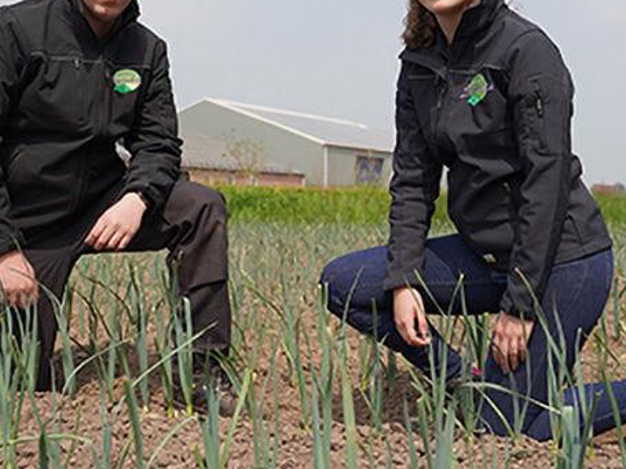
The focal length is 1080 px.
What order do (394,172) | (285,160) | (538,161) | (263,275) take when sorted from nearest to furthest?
(538,161), (394,172), (263,275), (285,160)

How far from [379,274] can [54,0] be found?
1125mm

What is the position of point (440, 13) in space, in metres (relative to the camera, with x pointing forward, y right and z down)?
(2.46, 0.29, -0.51)

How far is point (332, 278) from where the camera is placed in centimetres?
273

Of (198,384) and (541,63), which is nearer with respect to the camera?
(541,63)

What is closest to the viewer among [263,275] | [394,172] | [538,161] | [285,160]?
[538,161]

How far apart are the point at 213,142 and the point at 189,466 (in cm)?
4098

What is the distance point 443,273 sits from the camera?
261 centimetres

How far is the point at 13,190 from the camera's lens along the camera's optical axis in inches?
113

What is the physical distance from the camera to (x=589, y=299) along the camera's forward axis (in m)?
2.41

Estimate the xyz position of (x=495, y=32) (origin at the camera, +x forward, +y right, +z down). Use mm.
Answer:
(2454, 419, -463)

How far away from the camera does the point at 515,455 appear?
77.9 inches

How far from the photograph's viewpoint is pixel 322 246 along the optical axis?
5622mm

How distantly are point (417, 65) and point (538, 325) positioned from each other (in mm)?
700

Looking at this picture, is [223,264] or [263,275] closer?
[223,264]

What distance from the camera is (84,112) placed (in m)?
2.84

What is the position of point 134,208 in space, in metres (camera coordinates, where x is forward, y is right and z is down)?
(2.76, -0.45, -0.07)

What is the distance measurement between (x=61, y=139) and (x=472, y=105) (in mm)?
1106

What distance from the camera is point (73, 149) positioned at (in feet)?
9.34

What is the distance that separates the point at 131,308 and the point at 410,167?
86 centimetres

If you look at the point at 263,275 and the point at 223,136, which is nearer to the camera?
the point at 263,275

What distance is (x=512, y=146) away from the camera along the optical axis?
2.45 metres

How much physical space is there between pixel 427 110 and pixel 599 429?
0.85 m
